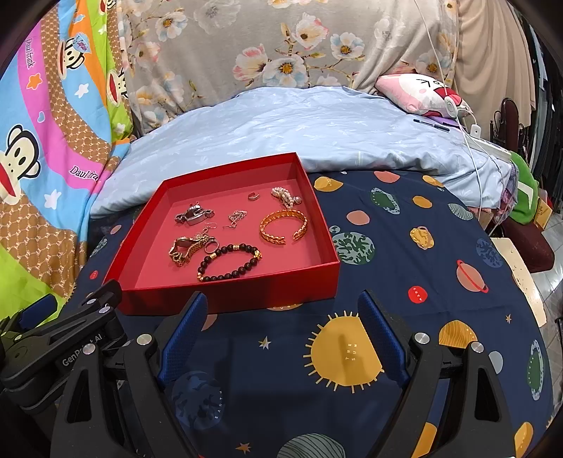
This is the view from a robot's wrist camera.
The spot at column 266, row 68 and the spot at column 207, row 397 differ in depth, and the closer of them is the spot at column 207, row 397.
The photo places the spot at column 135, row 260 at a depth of 23.9 cm.
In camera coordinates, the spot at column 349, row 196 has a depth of 30.6 cm.
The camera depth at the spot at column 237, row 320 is 18.6 cm.
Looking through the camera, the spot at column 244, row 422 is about 11.8 cm away.
